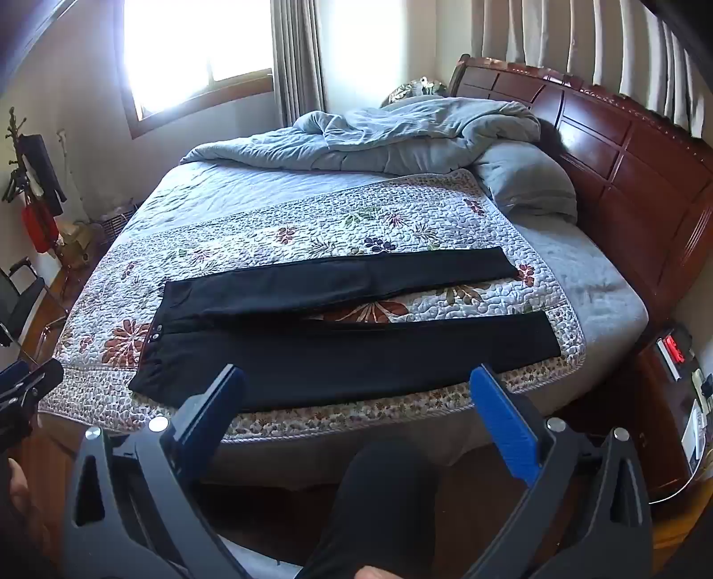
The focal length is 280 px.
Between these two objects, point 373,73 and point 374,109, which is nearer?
point 374,109

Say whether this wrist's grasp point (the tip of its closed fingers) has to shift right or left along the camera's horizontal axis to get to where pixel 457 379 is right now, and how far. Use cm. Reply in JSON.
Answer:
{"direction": "right", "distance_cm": 16.8}

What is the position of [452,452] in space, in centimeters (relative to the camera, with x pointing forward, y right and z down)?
(55.5, 22.8, 39.2)

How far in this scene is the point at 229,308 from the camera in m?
0.552

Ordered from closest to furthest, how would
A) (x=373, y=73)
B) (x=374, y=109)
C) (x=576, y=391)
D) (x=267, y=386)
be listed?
(x=267, y=386), (x=576, y=391), (x=374, y=109), (x=373, y=73)

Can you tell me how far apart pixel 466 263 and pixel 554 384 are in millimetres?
344

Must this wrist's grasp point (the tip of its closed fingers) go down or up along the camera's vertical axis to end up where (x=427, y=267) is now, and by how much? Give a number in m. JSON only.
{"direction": "up", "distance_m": 0.093}

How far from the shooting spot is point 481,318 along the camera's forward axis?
507mm

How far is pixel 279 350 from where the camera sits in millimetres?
486

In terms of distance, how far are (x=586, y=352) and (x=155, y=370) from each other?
917 millimetres

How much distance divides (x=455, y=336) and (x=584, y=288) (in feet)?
1.372

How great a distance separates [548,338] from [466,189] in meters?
0.596

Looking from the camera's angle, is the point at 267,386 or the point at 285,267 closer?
the point at 267,386

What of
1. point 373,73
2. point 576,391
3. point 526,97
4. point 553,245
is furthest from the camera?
point 373,73

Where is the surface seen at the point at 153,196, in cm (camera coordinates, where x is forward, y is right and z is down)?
(111.6, -111.3, -52.1)

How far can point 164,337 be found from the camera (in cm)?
49.8

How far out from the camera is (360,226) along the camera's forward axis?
0.746 meters

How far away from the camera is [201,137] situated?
1697 millimetres

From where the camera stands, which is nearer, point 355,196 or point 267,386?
point 267,386

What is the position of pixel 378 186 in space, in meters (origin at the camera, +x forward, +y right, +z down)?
(0.914, 0.071, -0.371)

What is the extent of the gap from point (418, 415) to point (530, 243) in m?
0.574

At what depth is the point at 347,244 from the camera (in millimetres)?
691

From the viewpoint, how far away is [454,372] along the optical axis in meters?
0.438

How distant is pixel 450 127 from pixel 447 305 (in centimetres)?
76.5

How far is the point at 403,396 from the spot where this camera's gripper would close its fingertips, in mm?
330

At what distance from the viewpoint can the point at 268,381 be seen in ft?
1.439

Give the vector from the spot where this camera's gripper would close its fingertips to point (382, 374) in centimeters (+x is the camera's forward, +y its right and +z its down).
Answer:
(31.9, 4.0, 10.3)
